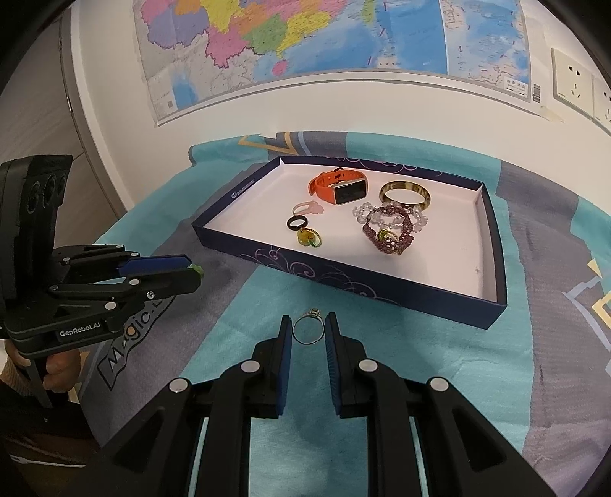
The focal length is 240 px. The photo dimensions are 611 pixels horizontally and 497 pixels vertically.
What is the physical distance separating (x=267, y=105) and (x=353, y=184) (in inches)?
11.12

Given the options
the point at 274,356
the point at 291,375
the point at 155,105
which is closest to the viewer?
the point at 274,356

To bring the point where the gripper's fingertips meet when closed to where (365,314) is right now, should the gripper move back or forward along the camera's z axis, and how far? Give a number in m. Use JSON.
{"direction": "forward", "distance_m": 0.035}

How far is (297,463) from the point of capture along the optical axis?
0.099 metres

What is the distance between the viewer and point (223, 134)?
1.547ft

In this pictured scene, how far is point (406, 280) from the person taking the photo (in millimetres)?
141

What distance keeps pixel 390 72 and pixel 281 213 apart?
0.270m

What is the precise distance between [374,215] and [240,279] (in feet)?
0.477

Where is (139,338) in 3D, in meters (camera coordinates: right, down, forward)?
(-0.160, 0.071, 0.173)

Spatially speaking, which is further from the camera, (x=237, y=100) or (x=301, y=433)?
(x=237, y=100)

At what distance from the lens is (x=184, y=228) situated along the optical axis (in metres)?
0.291

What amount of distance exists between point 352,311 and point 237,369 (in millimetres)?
111

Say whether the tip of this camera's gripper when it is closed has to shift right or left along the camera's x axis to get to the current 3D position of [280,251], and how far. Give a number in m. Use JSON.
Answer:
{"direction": "left", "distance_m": 0.022}

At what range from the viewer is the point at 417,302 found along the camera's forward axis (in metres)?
0.149

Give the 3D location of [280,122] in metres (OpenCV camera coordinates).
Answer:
(-0.051, -0.273, 0.392)

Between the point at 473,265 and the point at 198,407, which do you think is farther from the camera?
the point at 473,265

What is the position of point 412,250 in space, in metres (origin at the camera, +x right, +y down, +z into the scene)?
(0.096, -0.012, 0.198)

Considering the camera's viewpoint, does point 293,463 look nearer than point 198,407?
No

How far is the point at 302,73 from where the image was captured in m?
0.300

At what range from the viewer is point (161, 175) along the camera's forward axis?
2.384 feet

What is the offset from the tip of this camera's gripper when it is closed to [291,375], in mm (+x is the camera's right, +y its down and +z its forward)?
(-11, 36, 13)

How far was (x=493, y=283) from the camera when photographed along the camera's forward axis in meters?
0.141

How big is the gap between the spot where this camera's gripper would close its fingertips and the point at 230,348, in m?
0.072

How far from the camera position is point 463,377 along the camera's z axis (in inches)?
4.52

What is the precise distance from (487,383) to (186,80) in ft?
2.402

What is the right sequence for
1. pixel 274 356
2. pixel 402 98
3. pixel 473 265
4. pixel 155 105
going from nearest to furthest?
pixel 274 356 < pixel 473 265 < pixel 402 98 < pixel 155 105

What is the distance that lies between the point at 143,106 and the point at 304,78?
2.047ft
